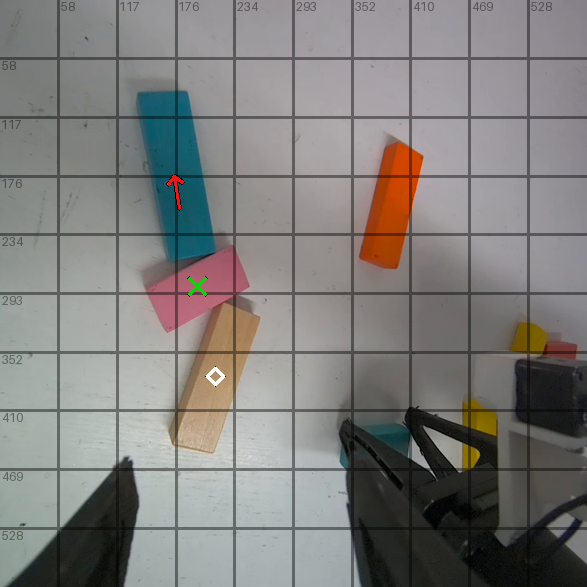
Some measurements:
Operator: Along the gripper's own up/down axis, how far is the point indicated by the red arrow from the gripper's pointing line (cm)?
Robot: 5.7 centimetres up.
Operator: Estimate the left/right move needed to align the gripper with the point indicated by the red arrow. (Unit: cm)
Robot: 4.3 centimetres to the left.
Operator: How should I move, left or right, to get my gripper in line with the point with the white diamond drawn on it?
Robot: Left.
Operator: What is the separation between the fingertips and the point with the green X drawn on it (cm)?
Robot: 12.1 centimetres.
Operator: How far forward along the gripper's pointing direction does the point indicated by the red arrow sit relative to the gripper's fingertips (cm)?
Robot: 13.6 centimetres.
